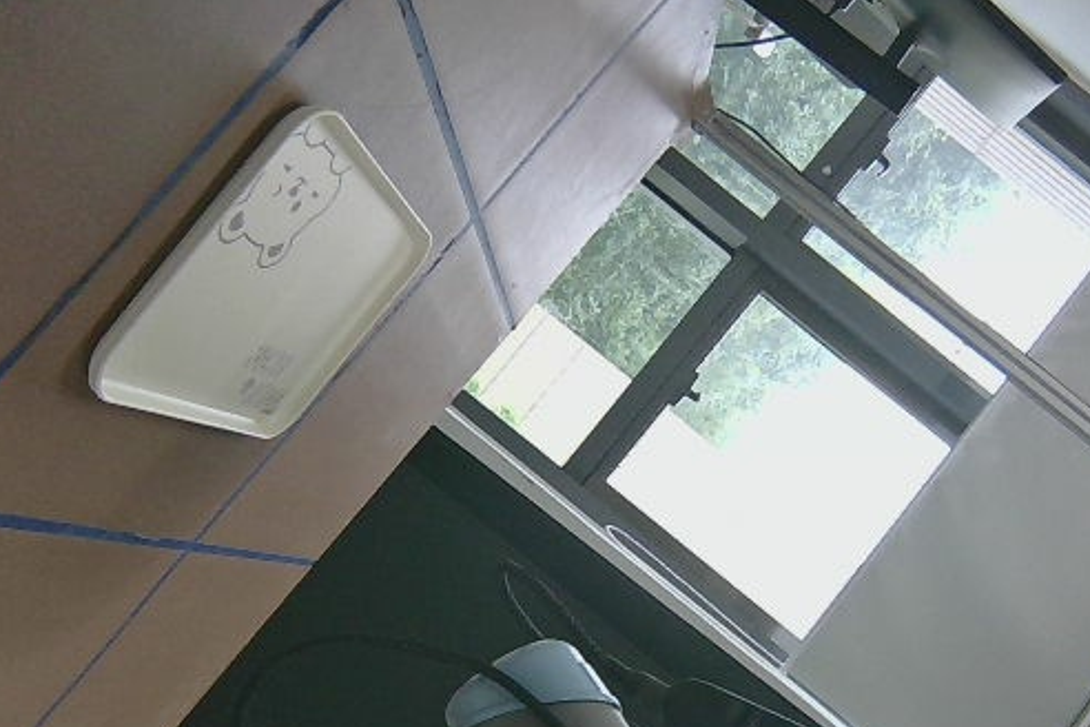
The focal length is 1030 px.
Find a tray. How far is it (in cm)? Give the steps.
Pixel: (309, 244)
Endpoints: (168, 416), (375, 164)
Apparent span = √((375 − 168)² + (416 − 164)²) = 326 px
True span ≈ 22.3 cm
Depth = focal length × true span ÷ apparent span = 1030 × 22.3 ÷ 326 = 70.5 cm
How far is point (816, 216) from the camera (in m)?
1.38
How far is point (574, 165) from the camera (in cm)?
110.8
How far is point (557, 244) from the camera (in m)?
1.27
